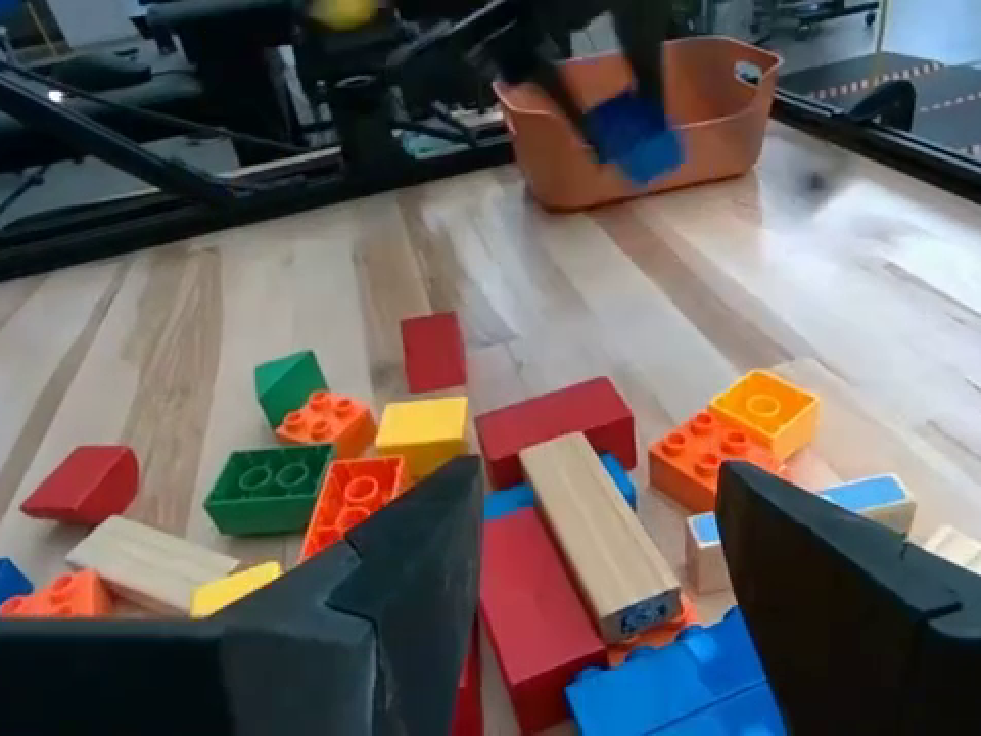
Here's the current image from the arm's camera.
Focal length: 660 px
**If the gripper moved sideways into the orange studded block seen at (x=708, y=440), which side of the gripper, left or right, would trail behind the contact, as the camera sees it?**
left

**Moving sideways at a steady speed, the green block seen at (x=262, y=493) would exit the picture quickest by heading which way, right or left?**
left

**If a robot sorting these two by position mixed up its rule and ordered them left-to-right instead of right-to-left, which comes first, the green block seen at (x=262, y=493) or the orange studded block seen at (x=708, y=440)?**
the green block

